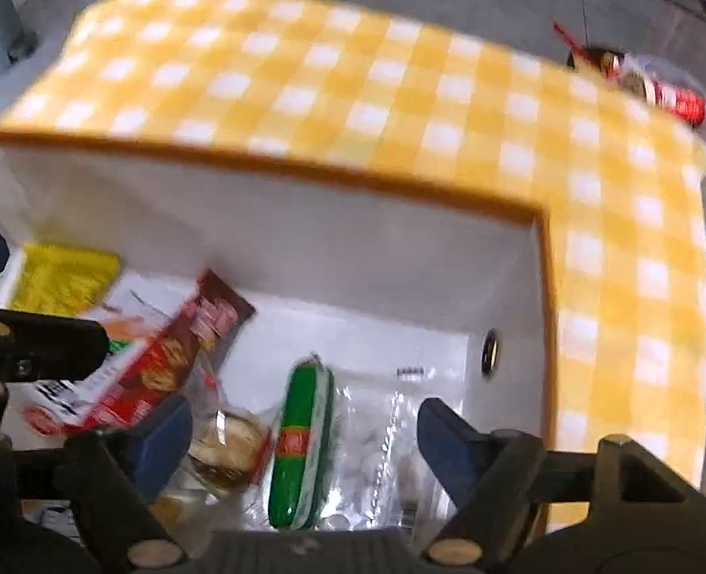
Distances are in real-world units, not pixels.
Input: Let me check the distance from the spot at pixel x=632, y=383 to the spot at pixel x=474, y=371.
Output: 0.112 metres or so.
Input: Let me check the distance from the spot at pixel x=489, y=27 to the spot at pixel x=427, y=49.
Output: 0.960 metres or so.
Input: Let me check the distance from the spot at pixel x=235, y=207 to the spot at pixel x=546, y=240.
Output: 0.126 metres or so.
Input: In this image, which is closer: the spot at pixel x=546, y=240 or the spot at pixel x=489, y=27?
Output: The spot at pixel x=546, y=240 is closer.
